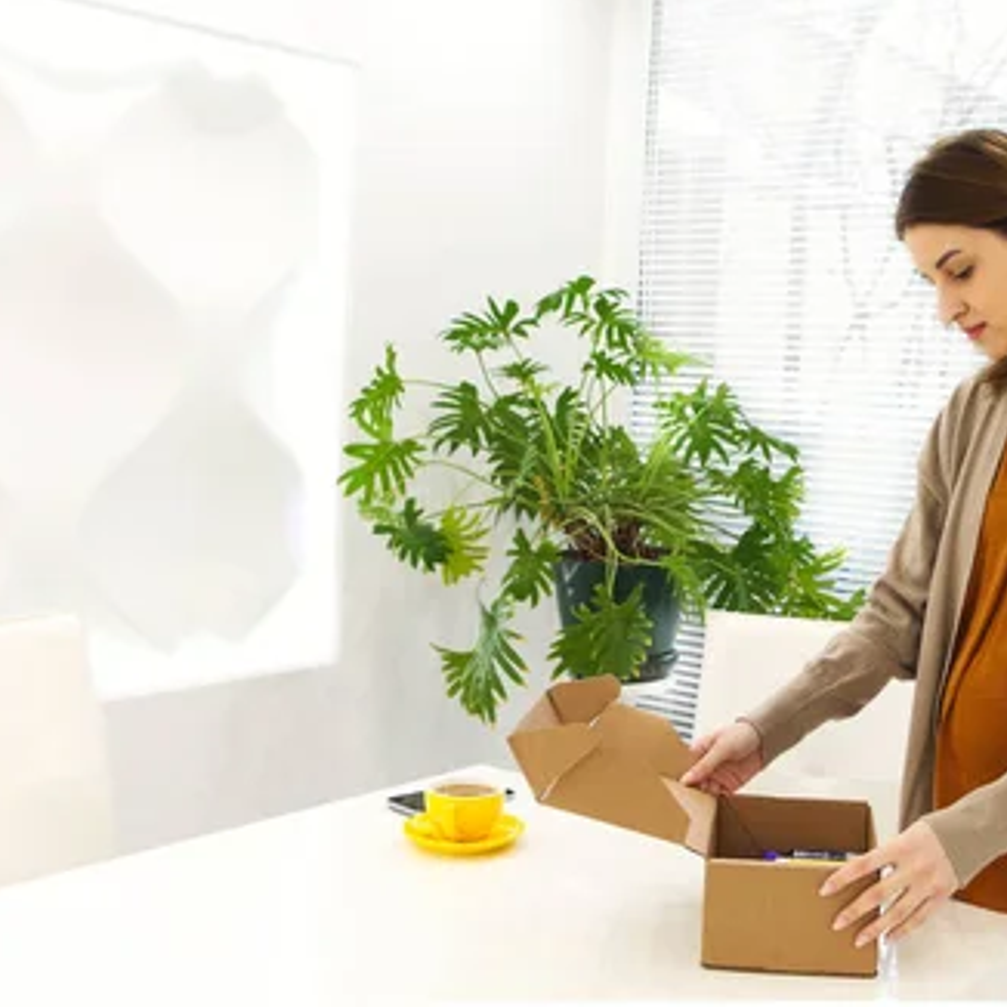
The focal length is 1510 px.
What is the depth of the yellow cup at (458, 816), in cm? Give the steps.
Edge pixels: (422, 813), (504, 813)
Real span ≈ 9.4 cm
Apparent span = 504 - 422 = 82 px
Depth = focal length * real span / apparent span = 1510 * 9.4 / 82 = 173.1 cm
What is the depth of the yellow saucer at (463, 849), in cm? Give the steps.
Edge pixels: (404, 836), (524, 831)
Real span ≈ 13.8 cm
Apparent span = sqrt((524 - 404)^2 + (836 - 831)^2) = 120 px
Depth = focal length * real span / apparent span = 1510 * 13.8 / 120 = 173.7 cm
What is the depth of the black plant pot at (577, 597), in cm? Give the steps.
Edge pixels: (632, 562), (632, 684)
Real span ≈ 26.2 cm
Apparent span = 684 - 562 = 122 px
Depth = focal length * real span / apparent span = 1510 * 26.2 / 122 = 324.3 cm
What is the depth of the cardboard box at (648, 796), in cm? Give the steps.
Edge pixels: (523, 775), (876, 951)
Real span ≈ 36.5 cm
Apparent span = sqrt((876 - 523)^2 + (951 - 775)^2) = 394 px
Depth = focal length * real span / apparent span = 1510 * 36.5 / 394 = 139.9 cm
